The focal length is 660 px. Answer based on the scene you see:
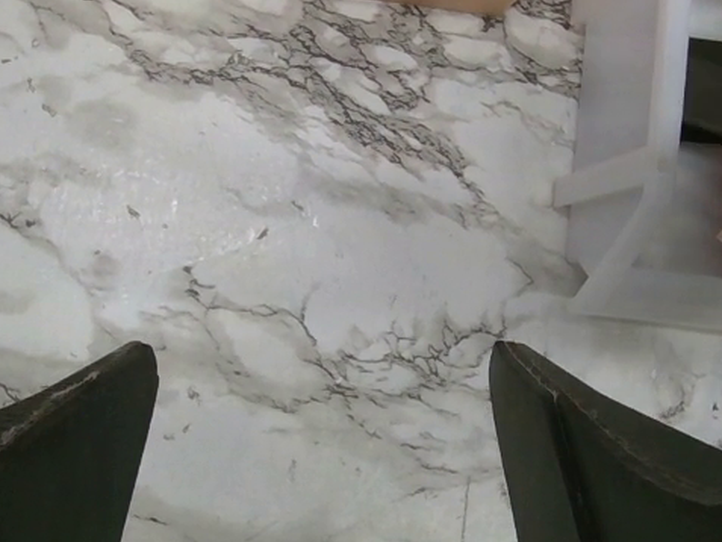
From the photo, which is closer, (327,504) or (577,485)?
(577,485)

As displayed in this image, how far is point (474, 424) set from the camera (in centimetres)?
30.4

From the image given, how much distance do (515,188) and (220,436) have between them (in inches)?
6.94

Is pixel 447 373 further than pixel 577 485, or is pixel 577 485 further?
pixel 447 373

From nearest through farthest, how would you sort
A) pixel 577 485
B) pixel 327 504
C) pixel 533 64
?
pixel 577 485, pixel 327 504, pixel 533 64

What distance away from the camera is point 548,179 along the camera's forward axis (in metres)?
0.316

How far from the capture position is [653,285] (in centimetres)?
27.3

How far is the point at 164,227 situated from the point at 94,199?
0.101ft

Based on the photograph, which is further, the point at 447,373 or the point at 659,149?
the point at 447,373

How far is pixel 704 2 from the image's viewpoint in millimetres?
330

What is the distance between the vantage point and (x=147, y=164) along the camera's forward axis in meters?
0.279

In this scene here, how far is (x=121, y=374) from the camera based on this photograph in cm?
12.5

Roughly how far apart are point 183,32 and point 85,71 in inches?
1.76

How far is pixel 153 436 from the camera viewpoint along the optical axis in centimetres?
27.5

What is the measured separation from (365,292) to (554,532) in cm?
19.5

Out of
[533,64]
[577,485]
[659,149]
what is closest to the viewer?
[577,485]

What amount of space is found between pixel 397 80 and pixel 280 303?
115mm

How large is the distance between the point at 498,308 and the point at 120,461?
0.215 meters

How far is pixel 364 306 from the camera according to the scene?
295 mm

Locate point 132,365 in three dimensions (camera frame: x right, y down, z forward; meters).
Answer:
(-0.046, 0.019, 0.130)

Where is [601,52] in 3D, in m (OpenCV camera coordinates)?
(0.109, -0.099, 0.296)

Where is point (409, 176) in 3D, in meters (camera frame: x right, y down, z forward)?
(0.022, -0.043, 0.302)

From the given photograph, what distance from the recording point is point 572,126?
1.048ft
